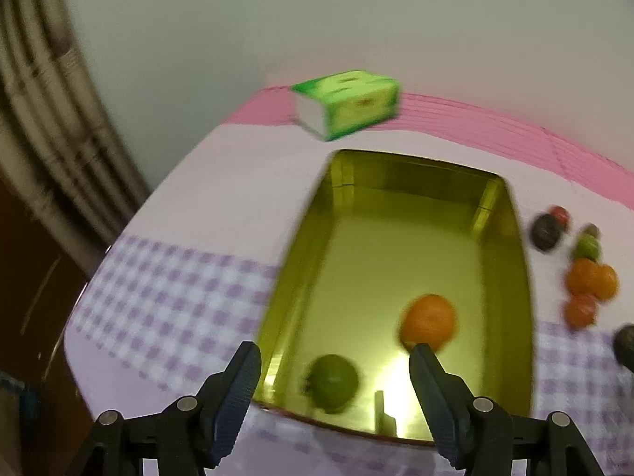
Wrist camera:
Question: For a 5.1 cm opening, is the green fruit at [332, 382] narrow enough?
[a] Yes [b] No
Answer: a

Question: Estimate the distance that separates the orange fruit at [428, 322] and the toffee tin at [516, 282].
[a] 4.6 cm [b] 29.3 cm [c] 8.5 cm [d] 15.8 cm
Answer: c

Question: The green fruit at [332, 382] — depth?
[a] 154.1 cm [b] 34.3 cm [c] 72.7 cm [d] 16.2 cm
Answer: d

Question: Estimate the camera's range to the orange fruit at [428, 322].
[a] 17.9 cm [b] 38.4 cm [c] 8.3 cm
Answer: a

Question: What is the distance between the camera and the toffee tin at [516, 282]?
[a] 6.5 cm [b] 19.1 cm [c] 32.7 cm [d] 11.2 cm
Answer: b

